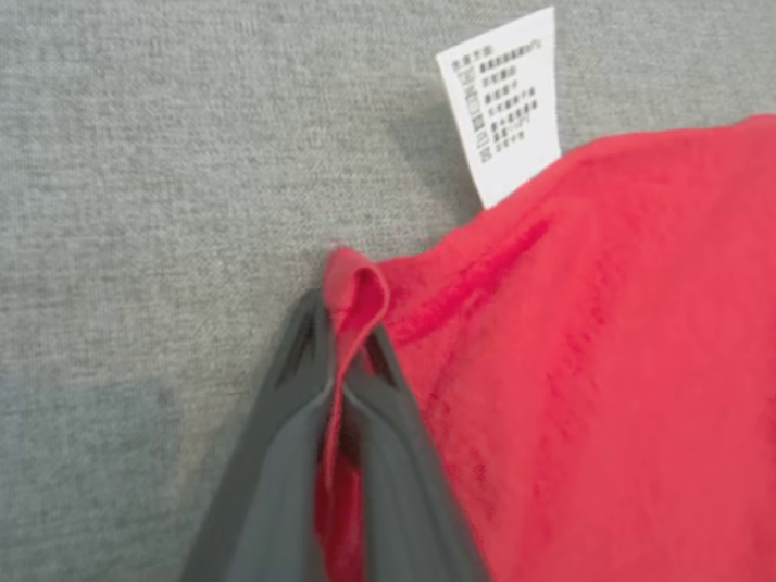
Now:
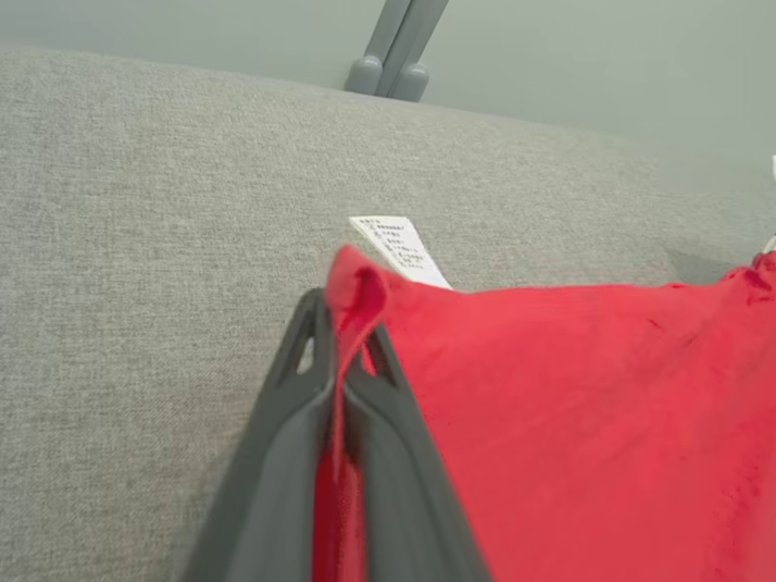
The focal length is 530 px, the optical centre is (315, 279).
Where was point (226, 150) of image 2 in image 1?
out of view
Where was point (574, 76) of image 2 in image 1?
out of view
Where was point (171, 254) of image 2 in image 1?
out of view
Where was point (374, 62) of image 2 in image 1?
out of view
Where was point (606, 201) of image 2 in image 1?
out of view
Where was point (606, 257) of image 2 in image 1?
out of view
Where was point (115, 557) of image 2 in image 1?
[148, 515]
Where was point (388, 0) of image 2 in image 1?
out of view
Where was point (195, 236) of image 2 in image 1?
out of view
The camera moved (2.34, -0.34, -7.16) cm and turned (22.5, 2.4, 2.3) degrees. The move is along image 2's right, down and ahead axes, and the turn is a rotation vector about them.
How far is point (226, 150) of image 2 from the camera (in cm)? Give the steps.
Same point in image 1: out of view, so can't triangulate
Depth by eye ≈ 24.3 cm
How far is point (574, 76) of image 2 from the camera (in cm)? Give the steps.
Same point in image 1: out of view, so can't triangulate
Depth by eye ≈ 70.4 cm
